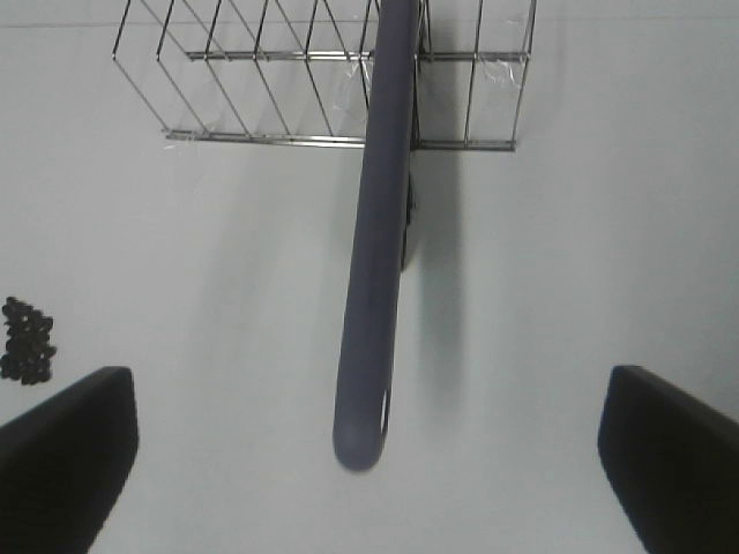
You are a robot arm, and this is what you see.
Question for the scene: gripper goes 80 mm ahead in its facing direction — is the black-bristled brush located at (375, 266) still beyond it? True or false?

True.

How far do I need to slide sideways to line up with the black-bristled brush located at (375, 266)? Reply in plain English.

6 mm to the right, more or less.

